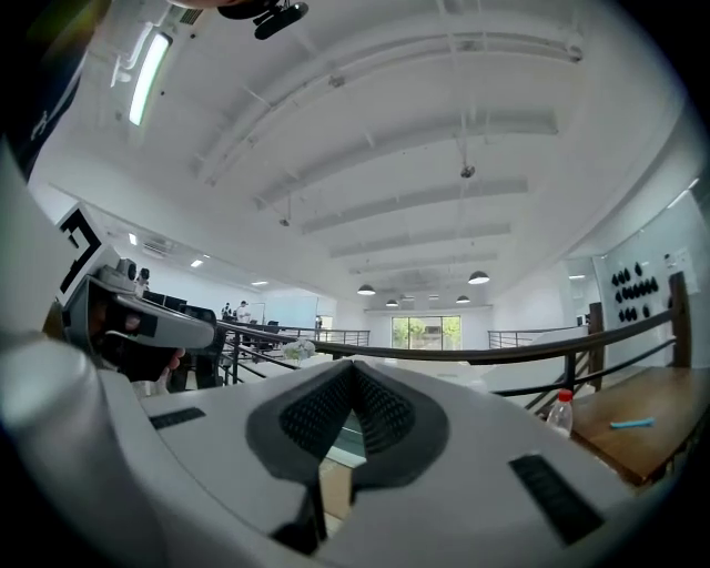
Q1. How far does the camera sit from the spot at pixel column 292, row 230 in feet? Leave out the unit.
A1. 14

Q2. How far does the camera sit from the spot at pixel column 489, row 153 in feet? Leave out the unit.
A2. 6

Q3. How far does the camera sit from the spot at pixel column 353, row 184 in feet? Leave out the unit.
A3. 9

